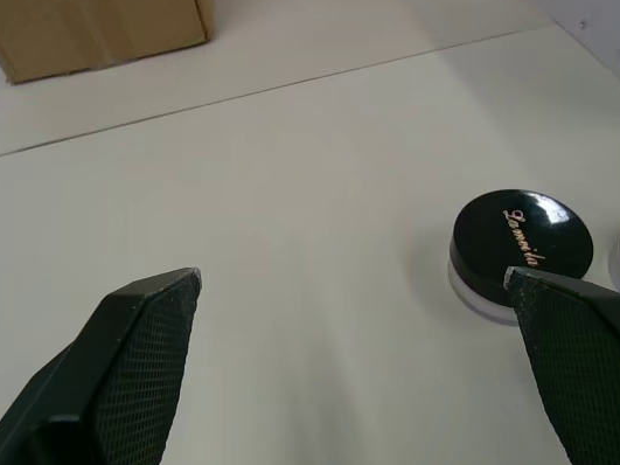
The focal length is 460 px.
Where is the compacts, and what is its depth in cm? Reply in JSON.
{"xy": [520, 240], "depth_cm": 17.8}
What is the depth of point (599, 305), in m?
0.072
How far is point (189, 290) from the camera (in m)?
0.096
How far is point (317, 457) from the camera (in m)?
0.167
